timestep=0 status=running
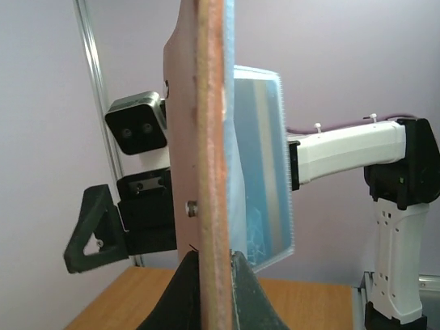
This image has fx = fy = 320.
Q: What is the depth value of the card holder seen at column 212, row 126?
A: approx. 7.3 centimeters
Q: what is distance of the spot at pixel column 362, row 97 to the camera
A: approx. 74.1 centimeters
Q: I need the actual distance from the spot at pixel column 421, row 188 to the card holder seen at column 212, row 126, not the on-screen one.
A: approx. 45.3 centimeters
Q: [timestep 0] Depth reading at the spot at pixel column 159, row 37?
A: approx. 86.4 centimeters
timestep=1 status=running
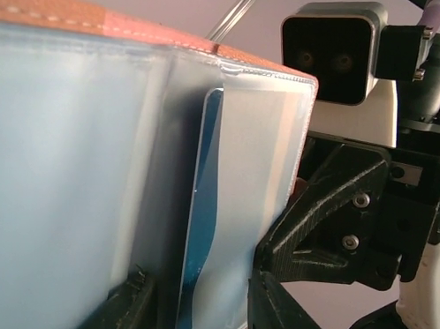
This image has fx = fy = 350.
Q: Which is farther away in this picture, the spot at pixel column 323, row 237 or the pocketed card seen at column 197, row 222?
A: the spot at pixel column 323, row 237
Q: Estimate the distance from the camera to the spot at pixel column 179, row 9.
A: approx. 79.3 centimeters
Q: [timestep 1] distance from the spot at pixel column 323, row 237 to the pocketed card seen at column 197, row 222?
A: approx. 9.8 centimeters
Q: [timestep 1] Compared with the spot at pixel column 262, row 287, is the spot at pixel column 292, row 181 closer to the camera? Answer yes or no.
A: no
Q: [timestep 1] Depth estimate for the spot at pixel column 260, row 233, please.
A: approx. 11.6 centimeters
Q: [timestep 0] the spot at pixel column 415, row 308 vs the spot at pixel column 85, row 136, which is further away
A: the spot at pixel column 85, row 136
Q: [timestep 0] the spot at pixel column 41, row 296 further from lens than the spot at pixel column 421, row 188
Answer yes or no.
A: yes
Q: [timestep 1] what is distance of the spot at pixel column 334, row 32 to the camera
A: approx. 15.6 centimeters
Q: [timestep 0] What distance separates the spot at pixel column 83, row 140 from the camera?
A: approx. 92.2 centimeters
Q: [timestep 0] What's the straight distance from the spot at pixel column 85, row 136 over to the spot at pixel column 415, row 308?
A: approx. 88.0 centimeters
